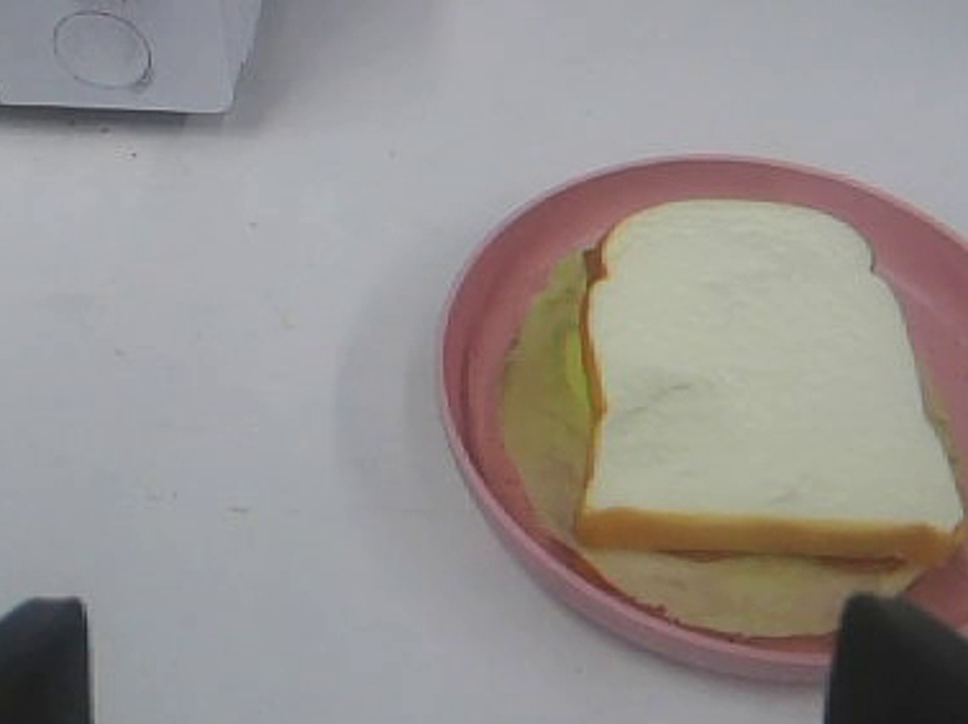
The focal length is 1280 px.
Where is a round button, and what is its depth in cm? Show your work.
Position in the image: (101, 49)
Edge pixels: (55, 49), (149, 49)
Size in pixels = 149 - 55 = 94 px
Physical size ~ 3.6 cm
Distance from the camera = focal length * physical size / size in pixels = 1280 * 3.6 / 94 = 49.0 cm
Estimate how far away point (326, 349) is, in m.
0.47
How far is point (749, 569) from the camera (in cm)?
38.2
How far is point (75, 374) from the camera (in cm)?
45.4
